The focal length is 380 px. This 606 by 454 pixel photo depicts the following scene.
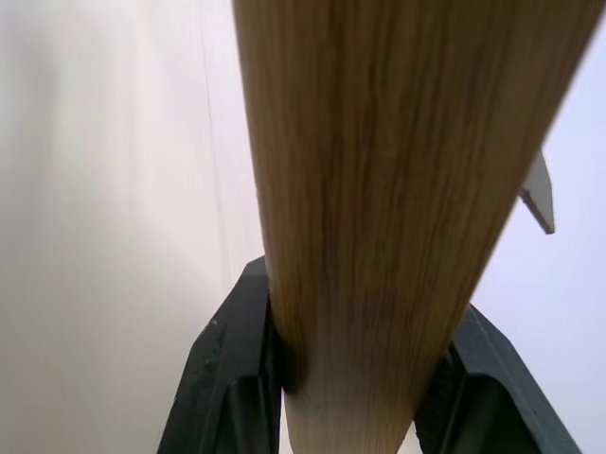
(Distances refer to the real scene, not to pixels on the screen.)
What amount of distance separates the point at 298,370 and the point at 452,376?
0.03m

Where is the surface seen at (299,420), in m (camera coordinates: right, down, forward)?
(0.000, 0.041, 0.078)

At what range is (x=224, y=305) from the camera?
0.07m

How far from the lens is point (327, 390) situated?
66 millimetres

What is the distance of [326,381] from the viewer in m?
0.07

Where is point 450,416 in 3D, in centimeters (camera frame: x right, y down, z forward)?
(2.5, 3.1, 6.1)

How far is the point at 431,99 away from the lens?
0.04 m

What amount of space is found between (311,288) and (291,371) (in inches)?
0.85

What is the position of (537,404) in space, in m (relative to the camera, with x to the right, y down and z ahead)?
(0.037, 0.027, 0.056)

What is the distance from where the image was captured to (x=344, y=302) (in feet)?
0.18

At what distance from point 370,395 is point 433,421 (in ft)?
0.04

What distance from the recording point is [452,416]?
6.1 cm

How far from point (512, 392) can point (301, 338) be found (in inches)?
1.30

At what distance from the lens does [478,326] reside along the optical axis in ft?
0.22

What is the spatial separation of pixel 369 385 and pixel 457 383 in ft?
0.05

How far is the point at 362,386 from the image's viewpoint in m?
0.07

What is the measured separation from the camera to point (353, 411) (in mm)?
70
